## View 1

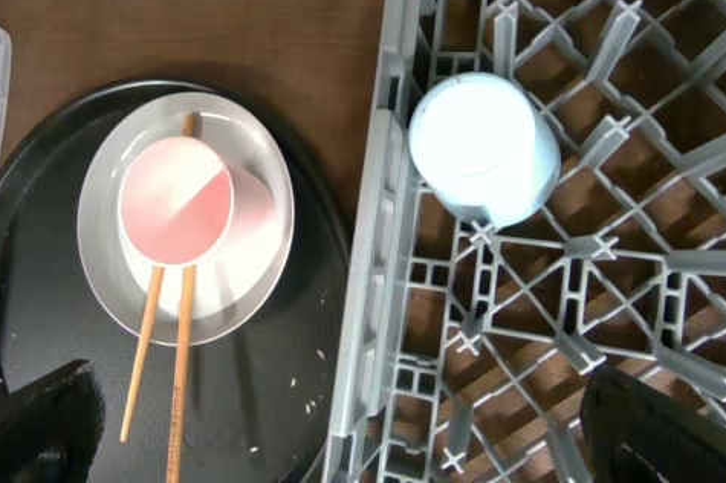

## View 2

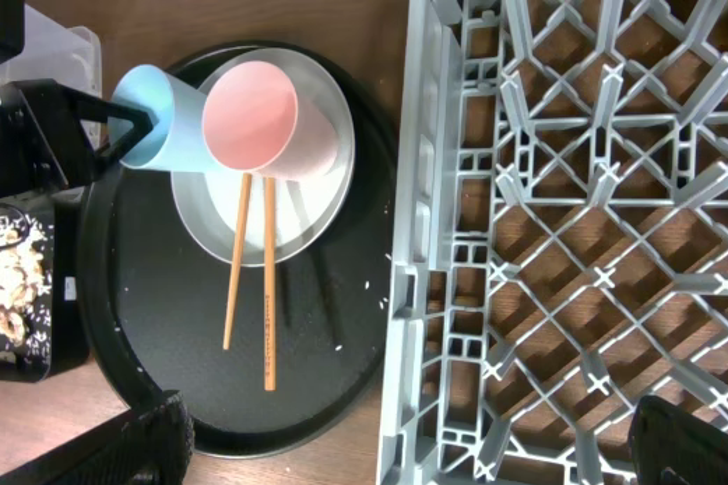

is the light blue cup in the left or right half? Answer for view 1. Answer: right
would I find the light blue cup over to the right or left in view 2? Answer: left
